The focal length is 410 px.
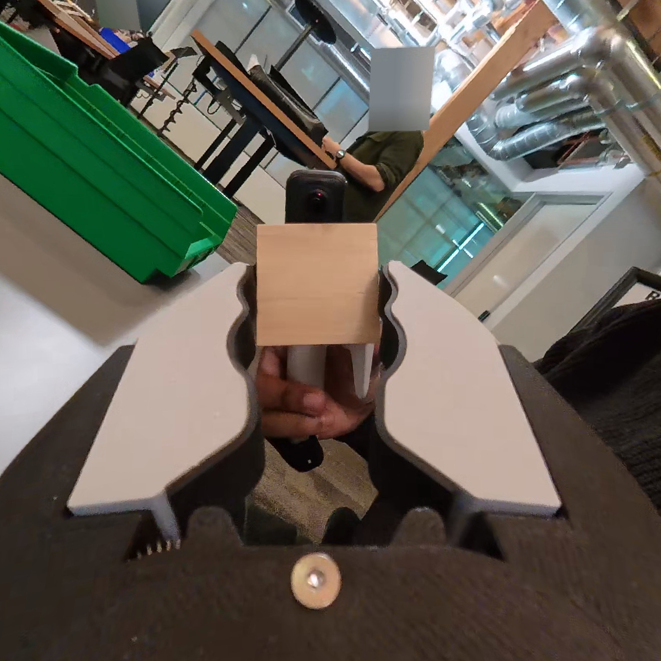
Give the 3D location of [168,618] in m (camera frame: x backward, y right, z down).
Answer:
(-0.049, -0.018, 0.032)

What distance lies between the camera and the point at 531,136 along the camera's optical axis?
3.390 meters

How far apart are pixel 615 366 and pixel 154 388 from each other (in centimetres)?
36.6

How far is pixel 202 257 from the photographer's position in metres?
0.529

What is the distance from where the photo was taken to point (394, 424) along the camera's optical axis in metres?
0.075

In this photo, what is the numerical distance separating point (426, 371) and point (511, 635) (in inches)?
1.79

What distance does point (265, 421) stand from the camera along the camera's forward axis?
0.888 ft

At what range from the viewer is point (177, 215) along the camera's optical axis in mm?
388

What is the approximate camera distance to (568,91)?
244.5 centimetres

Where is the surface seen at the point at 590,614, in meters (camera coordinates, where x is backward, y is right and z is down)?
(-0.053, 0.031, 0.034)

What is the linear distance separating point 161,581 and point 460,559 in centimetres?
3.7

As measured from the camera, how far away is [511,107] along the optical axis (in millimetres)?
3290

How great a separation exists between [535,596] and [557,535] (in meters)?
0.013

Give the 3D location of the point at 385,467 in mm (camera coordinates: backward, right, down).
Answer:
(-75, 10, 24)

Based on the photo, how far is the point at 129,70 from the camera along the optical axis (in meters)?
3.023

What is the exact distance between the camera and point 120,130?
540mm
